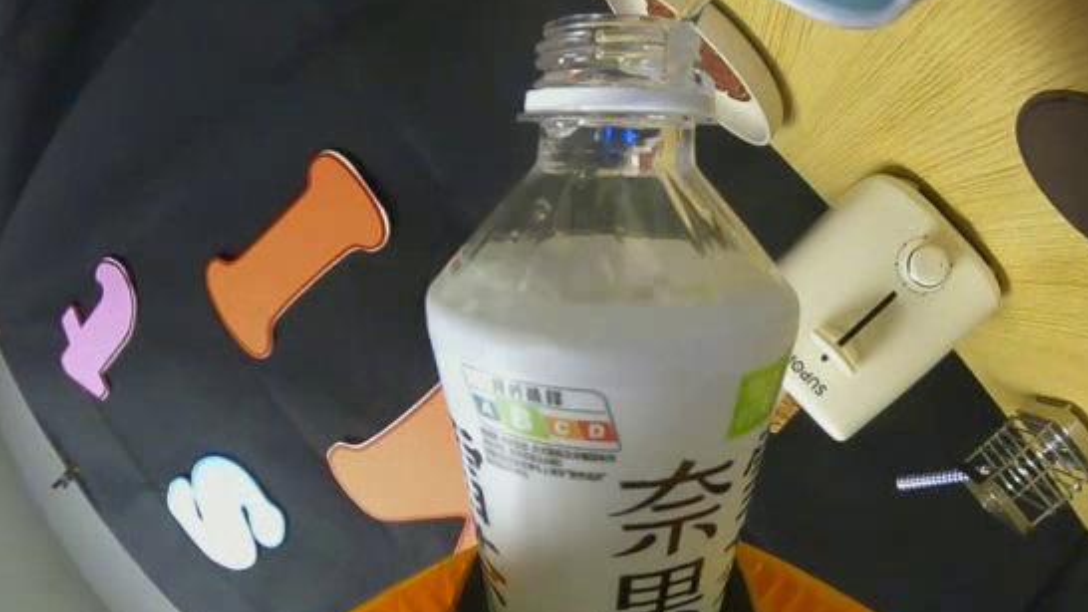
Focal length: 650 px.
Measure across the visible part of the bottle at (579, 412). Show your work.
True span: about 4.8 cm
Endpoints: (457, 433), (781, 379)
Span in the image = sqrt((781 - 457)^2 + (433 - 379)^2) = 328 px
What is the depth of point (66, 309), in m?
0.778
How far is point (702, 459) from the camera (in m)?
0.087
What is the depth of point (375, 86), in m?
0.665
